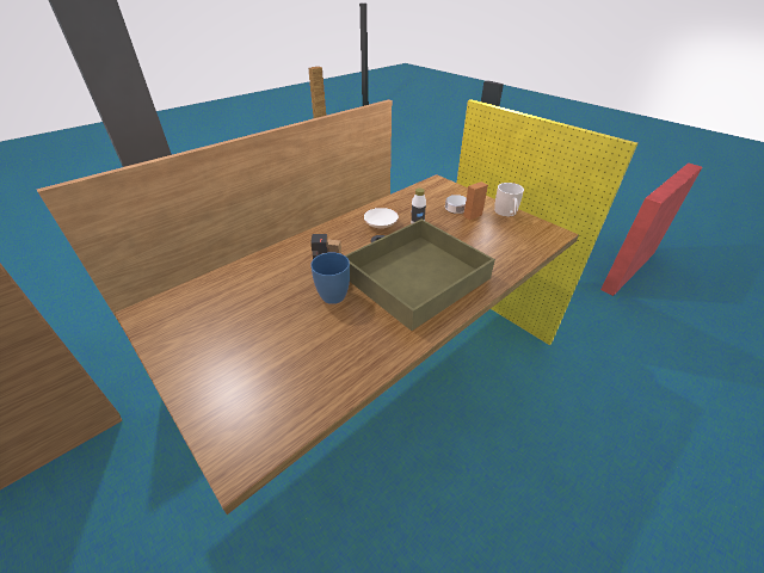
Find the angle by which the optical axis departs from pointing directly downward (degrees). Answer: 50
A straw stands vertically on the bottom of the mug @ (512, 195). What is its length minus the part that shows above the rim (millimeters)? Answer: 86
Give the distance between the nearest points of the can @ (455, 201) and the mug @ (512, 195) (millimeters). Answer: 92
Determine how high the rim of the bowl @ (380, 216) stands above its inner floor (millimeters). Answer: 27
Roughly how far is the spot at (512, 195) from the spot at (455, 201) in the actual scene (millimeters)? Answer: 195
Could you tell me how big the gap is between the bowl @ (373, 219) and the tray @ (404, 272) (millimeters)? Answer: 86
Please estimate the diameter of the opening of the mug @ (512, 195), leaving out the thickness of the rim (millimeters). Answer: 83
